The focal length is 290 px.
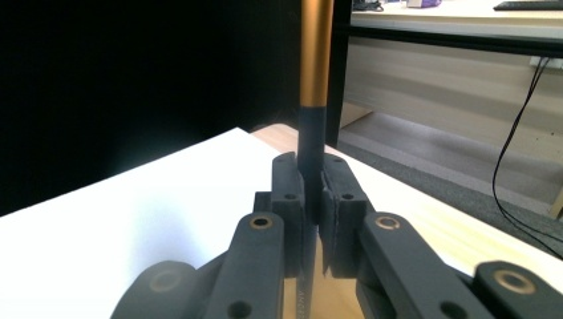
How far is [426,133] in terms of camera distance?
70.70 inches

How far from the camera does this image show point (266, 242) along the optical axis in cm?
6.2

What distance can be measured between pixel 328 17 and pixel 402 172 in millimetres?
1567

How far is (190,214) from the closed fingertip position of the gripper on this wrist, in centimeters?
29.8

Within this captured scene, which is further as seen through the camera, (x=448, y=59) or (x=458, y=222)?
(x=448, y=59)

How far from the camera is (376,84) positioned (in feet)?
4.88

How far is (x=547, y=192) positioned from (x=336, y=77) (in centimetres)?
106.4

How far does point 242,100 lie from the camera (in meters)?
0.90

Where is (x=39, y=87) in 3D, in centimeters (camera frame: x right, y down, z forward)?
(-47.0, -13.9, 55.6)

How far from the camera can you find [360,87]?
5.138 ft

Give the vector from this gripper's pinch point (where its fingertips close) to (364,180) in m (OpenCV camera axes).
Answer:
(0.118, 0.026, 0.325)

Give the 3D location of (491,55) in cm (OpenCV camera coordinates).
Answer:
(79.4, -38.9, 107.6)

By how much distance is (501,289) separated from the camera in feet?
0.17

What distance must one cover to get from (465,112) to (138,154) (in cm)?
126.2

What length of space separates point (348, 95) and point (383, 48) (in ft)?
1.09

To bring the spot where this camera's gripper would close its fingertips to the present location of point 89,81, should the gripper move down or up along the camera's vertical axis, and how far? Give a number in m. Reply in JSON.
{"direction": "up", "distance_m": 0.170}

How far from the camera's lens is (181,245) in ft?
1.08

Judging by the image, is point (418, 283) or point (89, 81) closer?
point (418, 283)

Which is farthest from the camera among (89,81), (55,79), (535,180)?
(535,180)

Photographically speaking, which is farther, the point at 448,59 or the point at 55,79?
the point at 448,59

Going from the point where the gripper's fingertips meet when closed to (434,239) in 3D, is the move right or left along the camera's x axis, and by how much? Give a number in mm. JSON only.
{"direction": "right", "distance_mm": 170}

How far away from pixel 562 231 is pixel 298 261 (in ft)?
4.97

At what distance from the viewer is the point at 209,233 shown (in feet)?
1.13

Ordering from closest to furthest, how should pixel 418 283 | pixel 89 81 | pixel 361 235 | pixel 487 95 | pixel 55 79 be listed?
pixel 418 283 → pixel 361 235 → pixel 55 79 → pixel 89 81 → pixel 487 95

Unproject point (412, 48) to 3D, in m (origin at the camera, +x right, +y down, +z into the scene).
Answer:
(0.586, -0.490, 1.279)

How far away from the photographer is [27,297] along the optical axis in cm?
28.9

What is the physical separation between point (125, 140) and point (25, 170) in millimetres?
196
